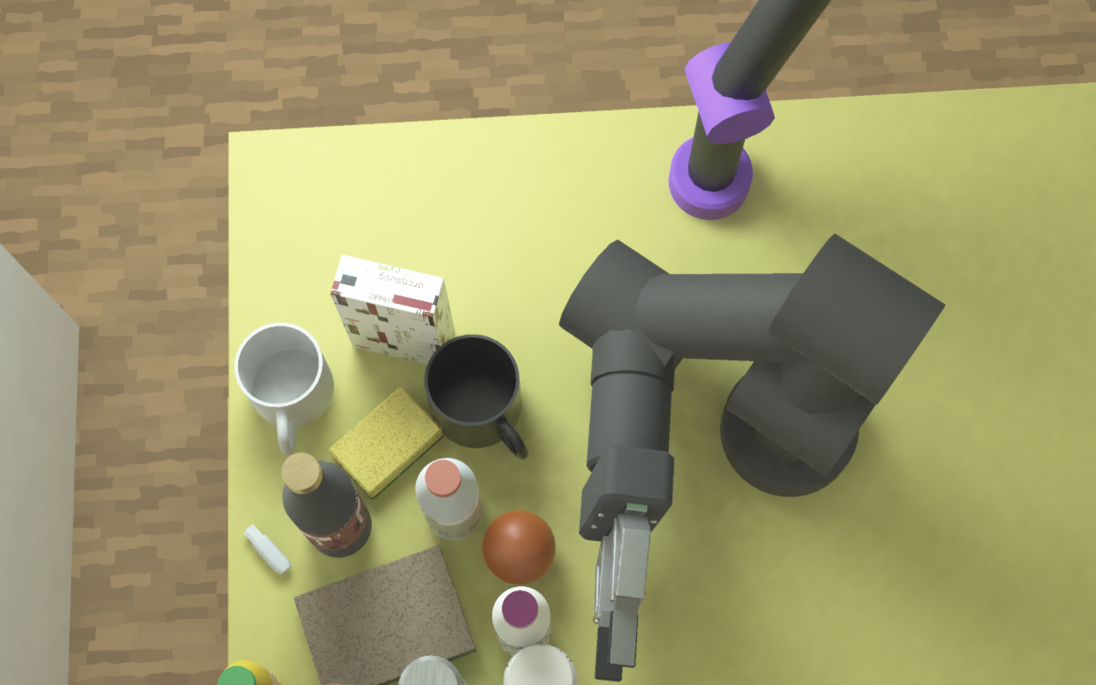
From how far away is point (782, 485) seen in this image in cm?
142.6

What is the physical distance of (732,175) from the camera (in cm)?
149.5

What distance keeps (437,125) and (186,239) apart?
73.5 cm

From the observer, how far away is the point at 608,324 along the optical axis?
1371 millimetres

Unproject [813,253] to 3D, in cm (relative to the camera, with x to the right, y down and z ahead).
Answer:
(26.0, -8.7, 153.0)

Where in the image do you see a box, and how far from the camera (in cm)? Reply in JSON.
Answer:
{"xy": [392, 309], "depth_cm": 135.4}

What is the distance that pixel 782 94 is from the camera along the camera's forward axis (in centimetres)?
224.8

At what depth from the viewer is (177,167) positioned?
7.285 ft

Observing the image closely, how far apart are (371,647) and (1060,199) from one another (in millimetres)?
799

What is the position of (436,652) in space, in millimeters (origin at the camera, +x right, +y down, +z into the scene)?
(-100, 277, 1395)

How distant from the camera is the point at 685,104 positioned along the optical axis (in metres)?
2.245

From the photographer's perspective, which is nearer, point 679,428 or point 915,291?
point 915,291

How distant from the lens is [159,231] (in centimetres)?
219.1

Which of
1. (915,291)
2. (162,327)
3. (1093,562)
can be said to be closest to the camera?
(915,291)

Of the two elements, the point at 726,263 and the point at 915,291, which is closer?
the point at 915,291

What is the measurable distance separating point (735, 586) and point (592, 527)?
17.4 cm

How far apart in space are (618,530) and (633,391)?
124 millimetres

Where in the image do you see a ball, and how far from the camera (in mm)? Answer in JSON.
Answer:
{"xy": [519, 547], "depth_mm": 1378}

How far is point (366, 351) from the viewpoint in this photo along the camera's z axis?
150.3 centimetres
